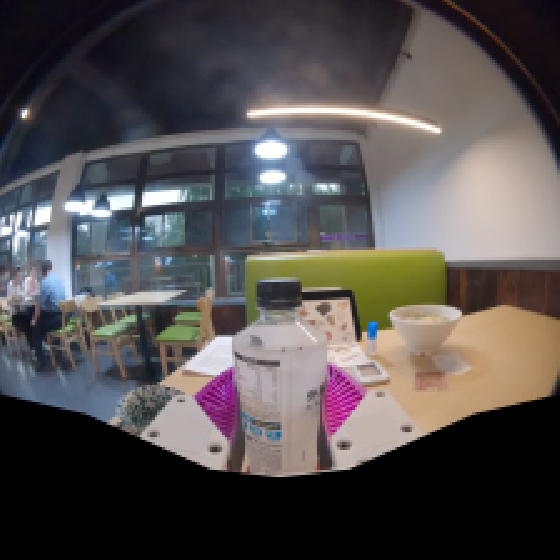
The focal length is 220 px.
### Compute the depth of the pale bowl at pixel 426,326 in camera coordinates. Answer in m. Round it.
0.38 meters

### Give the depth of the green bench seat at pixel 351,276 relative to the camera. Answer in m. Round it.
1.22 meters

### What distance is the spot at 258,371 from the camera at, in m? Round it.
0.10 meters

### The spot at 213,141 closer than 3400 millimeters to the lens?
yes

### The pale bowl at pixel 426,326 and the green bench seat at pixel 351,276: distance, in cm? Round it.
86 centimeters

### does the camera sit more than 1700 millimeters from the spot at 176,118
yes

